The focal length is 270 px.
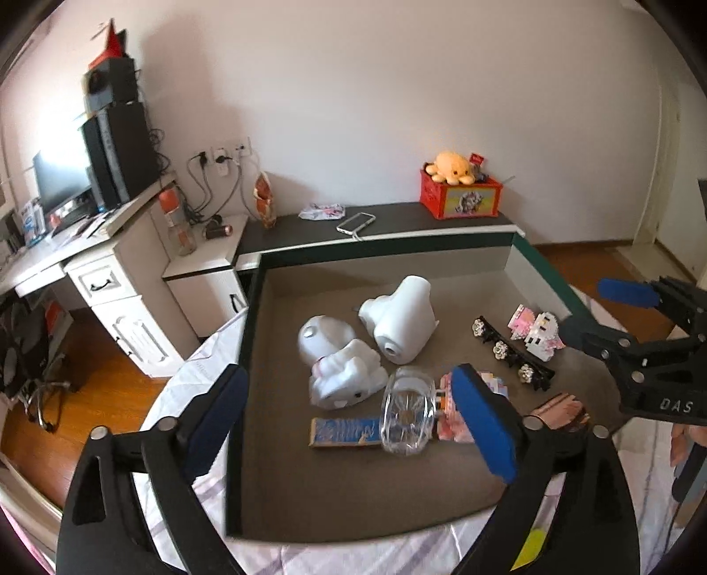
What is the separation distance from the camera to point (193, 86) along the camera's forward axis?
28.19 inches

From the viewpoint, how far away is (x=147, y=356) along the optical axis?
2.835 ft

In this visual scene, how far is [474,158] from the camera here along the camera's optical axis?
1.065 metres

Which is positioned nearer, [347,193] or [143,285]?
[143,285]

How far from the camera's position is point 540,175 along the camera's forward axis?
3.775 feet

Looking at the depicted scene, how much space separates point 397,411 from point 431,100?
1.196 meters

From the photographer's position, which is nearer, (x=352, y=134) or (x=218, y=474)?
(x=218, y=474)

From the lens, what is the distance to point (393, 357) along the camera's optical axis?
197mm

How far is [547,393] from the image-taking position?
0.541 feet

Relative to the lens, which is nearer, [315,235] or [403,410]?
[403,410]

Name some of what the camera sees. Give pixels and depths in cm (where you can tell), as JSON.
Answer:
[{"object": "clear glass bottle", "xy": [407, 412]}, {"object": "blue flat pack", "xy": [345, 432], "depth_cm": 15.5}, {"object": "striped bed sheet", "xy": [199, 354], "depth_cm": 22.8}, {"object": "black flowered hair clip", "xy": [513, 354], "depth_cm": 18.9}, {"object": "desk", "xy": [89, 274]}, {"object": "dark open box", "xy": [354, 500], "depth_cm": 12.9}]

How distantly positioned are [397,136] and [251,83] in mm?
633

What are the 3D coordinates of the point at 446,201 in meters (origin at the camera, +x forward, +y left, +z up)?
(0.998, -0.401, 0.357)

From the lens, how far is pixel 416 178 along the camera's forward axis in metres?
1.129

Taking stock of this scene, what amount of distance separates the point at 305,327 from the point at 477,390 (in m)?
0.128

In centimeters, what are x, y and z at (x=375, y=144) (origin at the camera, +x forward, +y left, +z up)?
(101.0, -11.9, 60.3)

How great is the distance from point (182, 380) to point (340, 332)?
6.14 inches

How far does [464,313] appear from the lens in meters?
0.243
